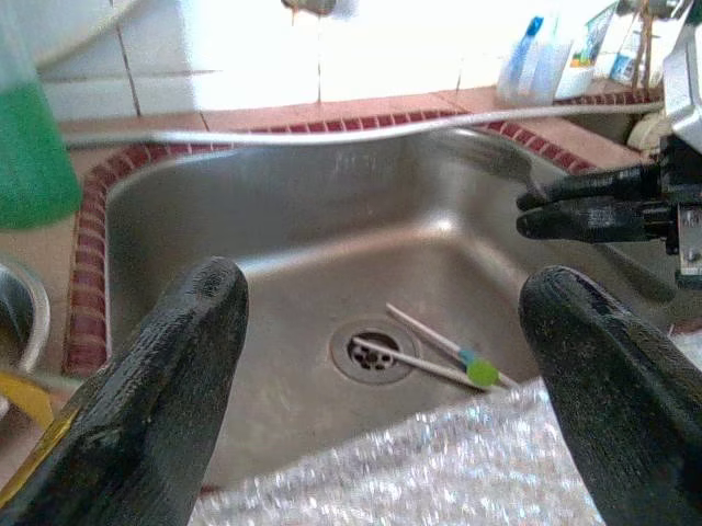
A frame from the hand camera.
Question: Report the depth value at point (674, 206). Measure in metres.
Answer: About 0.236 metres from the camera.

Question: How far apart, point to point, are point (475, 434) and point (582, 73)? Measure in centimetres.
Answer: Straight line: 53.5 centimetres.

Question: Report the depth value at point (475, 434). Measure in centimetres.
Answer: Roughly 16.1 centimetres from the viewpoint.

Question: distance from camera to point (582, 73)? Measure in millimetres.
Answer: About 539 millimetres from the camera.

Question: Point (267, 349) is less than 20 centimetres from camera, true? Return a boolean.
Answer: false

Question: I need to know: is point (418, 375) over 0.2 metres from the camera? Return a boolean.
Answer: true

